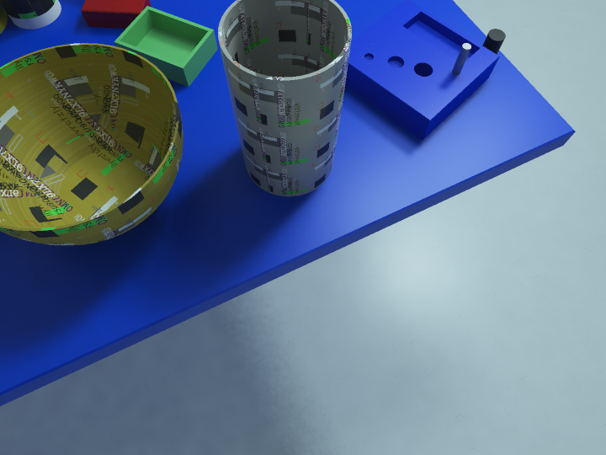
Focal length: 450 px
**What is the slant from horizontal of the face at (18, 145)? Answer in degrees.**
59

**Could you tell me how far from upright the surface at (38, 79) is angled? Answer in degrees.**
10

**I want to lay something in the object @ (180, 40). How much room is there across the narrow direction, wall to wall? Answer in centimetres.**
5.8

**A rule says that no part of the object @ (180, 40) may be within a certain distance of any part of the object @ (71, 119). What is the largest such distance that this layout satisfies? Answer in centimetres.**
7.2

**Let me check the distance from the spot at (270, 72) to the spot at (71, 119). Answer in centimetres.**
21.4

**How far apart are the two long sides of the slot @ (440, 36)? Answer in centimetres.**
3.5

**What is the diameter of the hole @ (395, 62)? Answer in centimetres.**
1.8

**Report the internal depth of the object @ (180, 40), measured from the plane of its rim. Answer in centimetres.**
2.4

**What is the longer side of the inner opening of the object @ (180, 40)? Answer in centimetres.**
8.4

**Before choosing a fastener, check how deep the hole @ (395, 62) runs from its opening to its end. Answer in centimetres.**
0.7

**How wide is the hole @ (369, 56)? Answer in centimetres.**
1.1

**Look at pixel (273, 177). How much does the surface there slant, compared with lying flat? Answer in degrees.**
89

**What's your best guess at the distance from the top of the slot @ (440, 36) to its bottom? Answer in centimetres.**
1.2

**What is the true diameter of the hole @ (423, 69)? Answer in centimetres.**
2.1

